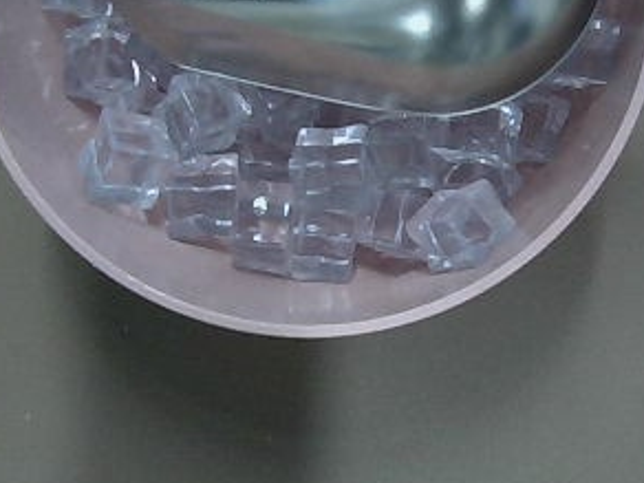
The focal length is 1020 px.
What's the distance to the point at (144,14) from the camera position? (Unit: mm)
315 mm
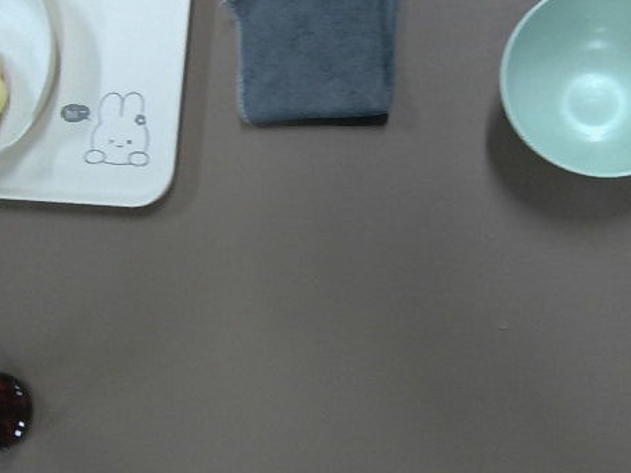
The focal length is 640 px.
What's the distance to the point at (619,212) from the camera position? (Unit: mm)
448 mm
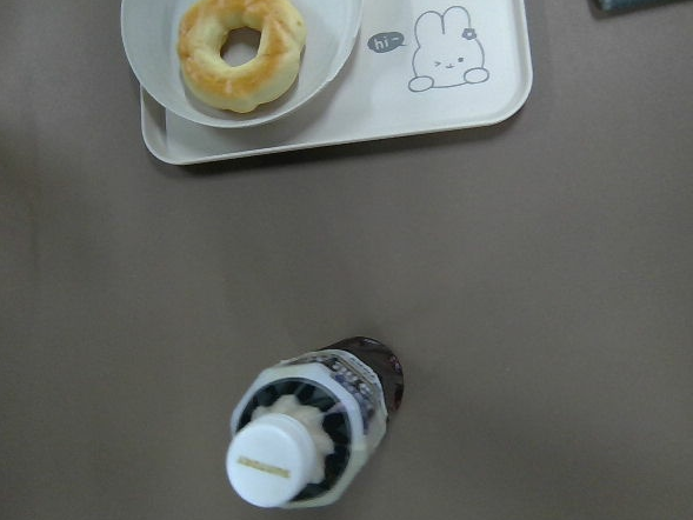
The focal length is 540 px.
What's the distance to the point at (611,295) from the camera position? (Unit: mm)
372 mm
